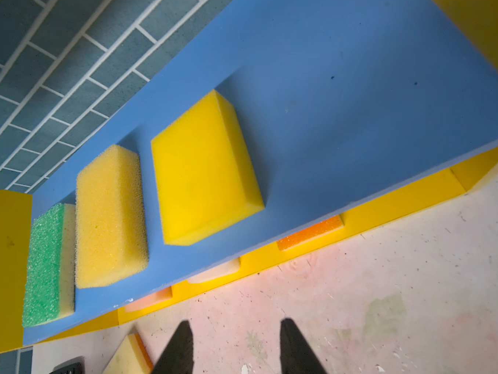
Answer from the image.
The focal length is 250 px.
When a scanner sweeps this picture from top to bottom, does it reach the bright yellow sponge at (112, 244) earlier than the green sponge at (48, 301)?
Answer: Yes
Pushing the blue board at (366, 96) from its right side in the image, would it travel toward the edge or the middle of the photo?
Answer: The middle
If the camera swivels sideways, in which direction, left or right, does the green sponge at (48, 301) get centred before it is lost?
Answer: Left
